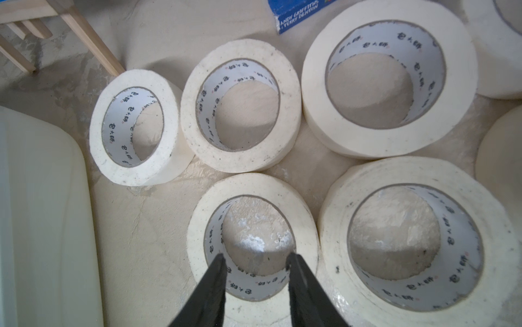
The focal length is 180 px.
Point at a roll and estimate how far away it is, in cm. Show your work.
Location: (138, 89)
Edge pixels: (126, 71), (148, 185)
Span in pixels = sqrt((148 - 126)**2 + (185 - 71)**2) = 116 px
True span ~ 11.9 cm
Depth = focal length * true span / span in pixels = 180 * 11.9 / 116 = 18.5 cm
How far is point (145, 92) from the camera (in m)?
0.21
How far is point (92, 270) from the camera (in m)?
0.22
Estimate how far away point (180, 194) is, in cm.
21.5
